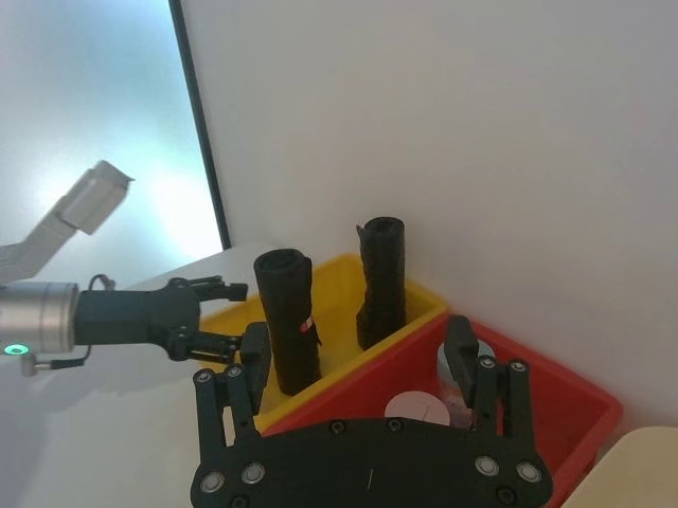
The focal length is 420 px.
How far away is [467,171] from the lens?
0.386 m

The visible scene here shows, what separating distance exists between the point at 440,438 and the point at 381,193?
40.1 cm

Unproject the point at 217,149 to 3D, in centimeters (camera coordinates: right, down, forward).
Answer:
(-25.3, -21.4, 85.2)

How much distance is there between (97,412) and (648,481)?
0.511 meters

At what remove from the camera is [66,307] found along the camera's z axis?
32.1 centimetres

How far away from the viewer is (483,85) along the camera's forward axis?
343 mm

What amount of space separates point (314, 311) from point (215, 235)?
52.0cm

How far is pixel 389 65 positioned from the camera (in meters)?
0.415

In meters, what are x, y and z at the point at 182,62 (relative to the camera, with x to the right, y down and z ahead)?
(-0.306, -0.370, 0.799)

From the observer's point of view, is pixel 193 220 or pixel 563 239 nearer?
pixel 563 239

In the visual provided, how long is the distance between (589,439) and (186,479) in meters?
0.333

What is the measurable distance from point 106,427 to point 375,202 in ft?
1.259

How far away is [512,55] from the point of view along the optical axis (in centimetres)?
31.6

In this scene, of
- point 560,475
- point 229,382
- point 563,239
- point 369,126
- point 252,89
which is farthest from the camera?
point 252,89

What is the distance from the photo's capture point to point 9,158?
76.2 centimetres

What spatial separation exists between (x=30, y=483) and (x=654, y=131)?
22.86 inches

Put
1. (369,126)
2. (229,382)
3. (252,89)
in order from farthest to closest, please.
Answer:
(252,89), (369,126), (229,382)

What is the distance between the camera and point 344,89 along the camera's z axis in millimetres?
479

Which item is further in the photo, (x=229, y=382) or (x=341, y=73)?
(x=341, y=73)

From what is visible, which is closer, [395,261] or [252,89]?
[395,261]

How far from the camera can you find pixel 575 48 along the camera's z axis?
0.922 feet

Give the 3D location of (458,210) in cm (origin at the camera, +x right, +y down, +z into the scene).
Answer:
(11.5, -4.3, 41.0)

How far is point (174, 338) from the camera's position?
0.333m
